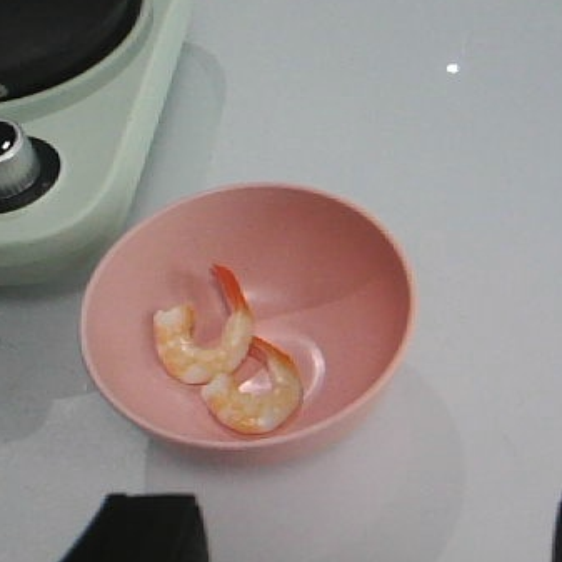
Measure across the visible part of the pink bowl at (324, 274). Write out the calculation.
Physical span ≈ 13.3 cm
Opposite edges: (87, 288), (404, 346)
Apparent span = √((404 − 87)² + (346 − 288)²) = 322 px
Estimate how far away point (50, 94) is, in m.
0.41
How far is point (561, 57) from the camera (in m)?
0.52
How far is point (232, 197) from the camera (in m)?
0.37
